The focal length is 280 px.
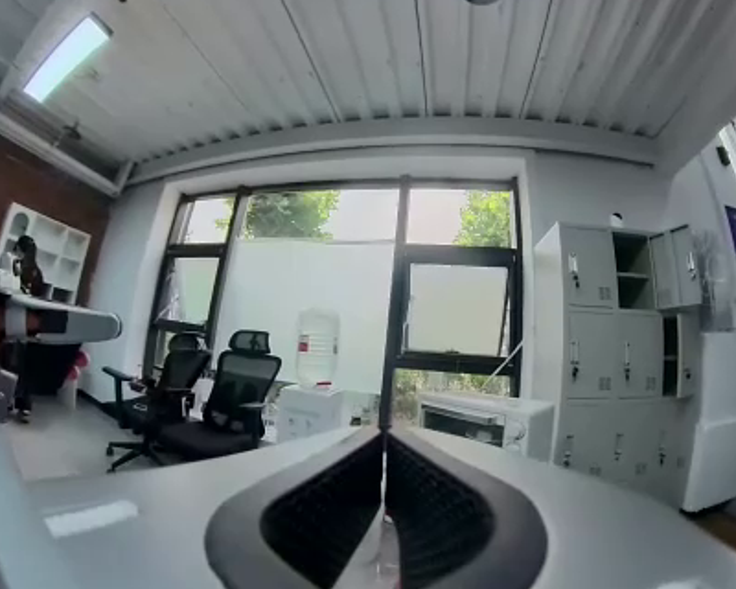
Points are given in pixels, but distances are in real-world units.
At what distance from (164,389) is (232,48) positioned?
2.227 m

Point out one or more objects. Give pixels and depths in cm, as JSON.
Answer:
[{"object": "toaster oven", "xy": [479, 420], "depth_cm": 74.9}]

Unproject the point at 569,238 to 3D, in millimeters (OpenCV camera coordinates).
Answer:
(1012, -283, 1202)

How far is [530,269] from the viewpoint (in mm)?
1661

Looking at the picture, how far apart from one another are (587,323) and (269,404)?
7.267 ft

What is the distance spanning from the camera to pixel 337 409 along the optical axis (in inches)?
63.29

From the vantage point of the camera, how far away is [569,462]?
3.324ft

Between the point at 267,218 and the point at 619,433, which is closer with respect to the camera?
the point at 619,433

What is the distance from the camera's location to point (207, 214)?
9.168 feet

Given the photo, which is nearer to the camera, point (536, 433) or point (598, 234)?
point (536, 433)

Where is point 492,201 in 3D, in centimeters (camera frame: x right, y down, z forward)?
(100.5, -75.9, 209.0)

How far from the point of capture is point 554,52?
112.7 cm

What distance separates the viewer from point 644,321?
1.027 meters

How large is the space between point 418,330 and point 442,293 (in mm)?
336

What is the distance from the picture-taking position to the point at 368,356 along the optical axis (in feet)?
6.824

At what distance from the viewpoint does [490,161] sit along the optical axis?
72.91 inches

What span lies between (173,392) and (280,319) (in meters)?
1.003

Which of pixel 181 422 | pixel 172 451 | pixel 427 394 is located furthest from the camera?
pixel 181 422
